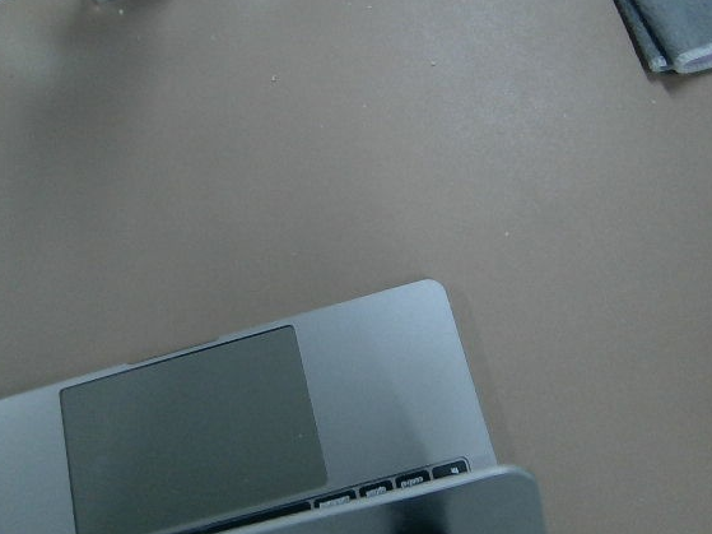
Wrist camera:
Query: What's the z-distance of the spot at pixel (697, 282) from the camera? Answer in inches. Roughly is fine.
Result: 12 inches
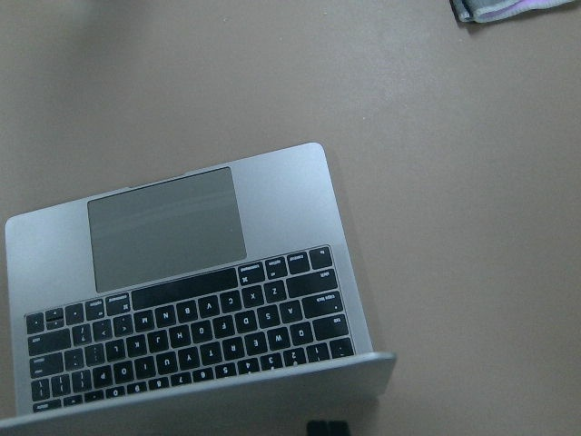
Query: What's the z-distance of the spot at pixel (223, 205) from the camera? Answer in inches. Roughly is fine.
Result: 14 inches
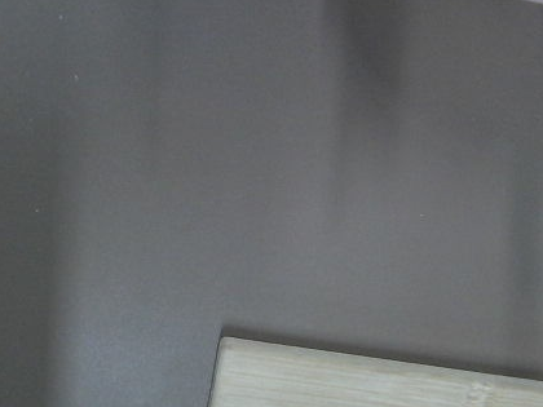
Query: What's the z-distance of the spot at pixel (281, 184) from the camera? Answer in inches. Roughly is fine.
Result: 13 inches
